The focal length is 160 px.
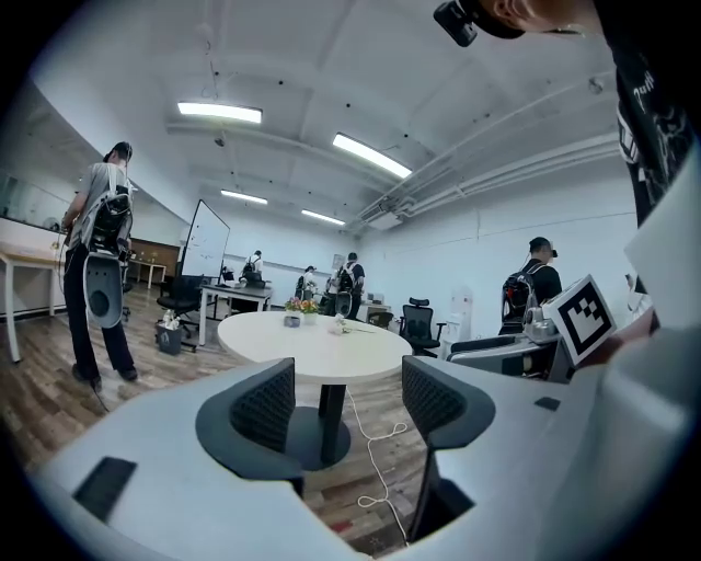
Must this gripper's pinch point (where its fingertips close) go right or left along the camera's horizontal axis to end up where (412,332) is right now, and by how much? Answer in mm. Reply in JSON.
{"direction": "right", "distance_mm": 1050}

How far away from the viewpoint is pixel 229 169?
3.215 m

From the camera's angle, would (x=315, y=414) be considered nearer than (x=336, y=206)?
Yes

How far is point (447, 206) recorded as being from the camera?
3.099m

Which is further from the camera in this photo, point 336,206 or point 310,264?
point 310,264

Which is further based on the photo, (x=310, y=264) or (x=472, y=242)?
(x=310, y=264)

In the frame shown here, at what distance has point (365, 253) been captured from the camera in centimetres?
603.6

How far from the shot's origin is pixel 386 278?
4686 mm

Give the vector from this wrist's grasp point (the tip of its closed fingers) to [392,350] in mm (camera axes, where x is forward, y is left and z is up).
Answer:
(617, -191, -276)

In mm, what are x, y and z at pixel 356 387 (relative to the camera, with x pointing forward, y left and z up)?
(1613, -71, -1169)

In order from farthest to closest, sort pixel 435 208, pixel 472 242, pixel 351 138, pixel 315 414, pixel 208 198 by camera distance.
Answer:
pixel 208 198
pixel 435 208
pixel 472 242
pixel 351 138
pixel 315 414

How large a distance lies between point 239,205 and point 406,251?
5498 mm

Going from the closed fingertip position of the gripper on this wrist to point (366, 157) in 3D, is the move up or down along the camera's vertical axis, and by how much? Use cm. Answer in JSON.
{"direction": "up", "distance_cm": 182.8}

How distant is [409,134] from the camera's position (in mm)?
2185

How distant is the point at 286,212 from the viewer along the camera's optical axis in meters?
5.100

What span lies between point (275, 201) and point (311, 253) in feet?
7.138

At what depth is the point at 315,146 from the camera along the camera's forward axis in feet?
8.990

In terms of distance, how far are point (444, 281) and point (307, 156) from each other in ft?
12.059

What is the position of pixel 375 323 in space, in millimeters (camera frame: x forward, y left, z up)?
(3491, -543, -956)

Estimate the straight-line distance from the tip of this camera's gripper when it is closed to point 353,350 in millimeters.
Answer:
613

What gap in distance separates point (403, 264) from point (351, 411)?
11.645 feet

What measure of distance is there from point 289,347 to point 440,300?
122.47 inches

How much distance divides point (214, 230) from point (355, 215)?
412.8 cm

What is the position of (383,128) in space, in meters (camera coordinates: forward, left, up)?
(2.216, -0.576, 2.569)

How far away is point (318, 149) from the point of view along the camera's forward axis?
266.6 cm

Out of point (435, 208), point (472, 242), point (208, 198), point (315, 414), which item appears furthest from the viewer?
point (208, 198)

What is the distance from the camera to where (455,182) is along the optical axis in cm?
272.2
